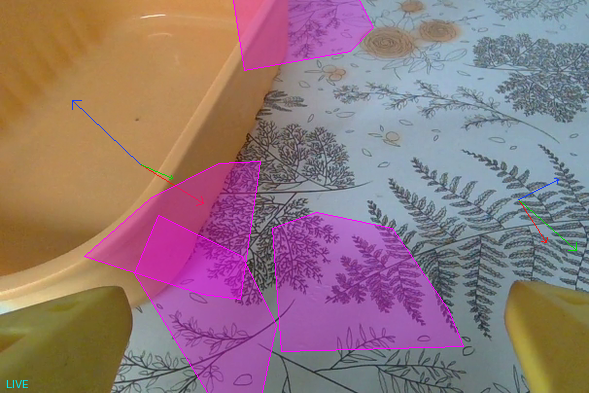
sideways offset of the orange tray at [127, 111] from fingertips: 4.6 in left
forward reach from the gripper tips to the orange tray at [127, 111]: 6.1 in
